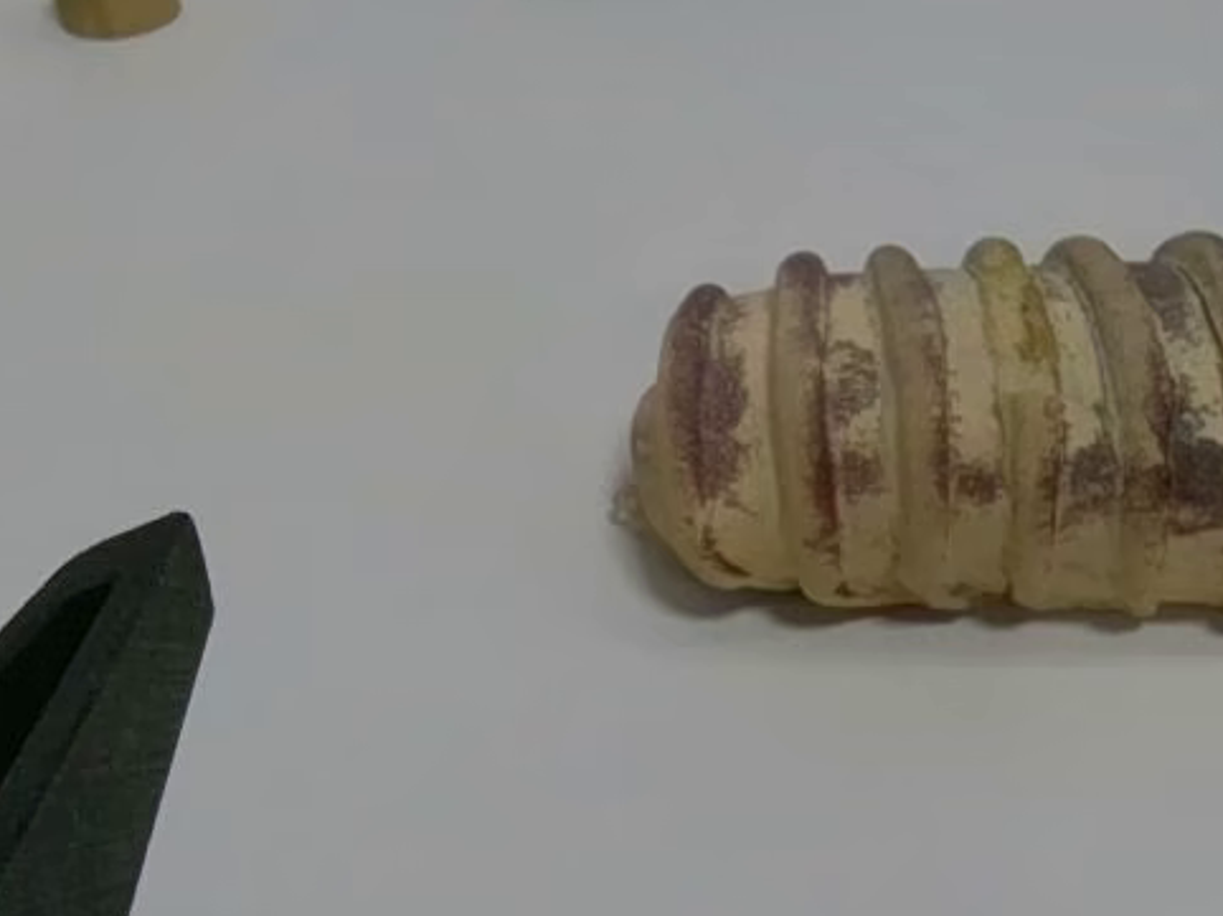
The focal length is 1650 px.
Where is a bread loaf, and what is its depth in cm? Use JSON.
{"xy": [1201, 427], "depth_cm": 24.0}
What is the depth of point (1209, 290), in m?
0.25
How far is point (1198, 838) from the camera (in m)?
0.23
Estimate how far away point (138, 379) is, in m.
0.32
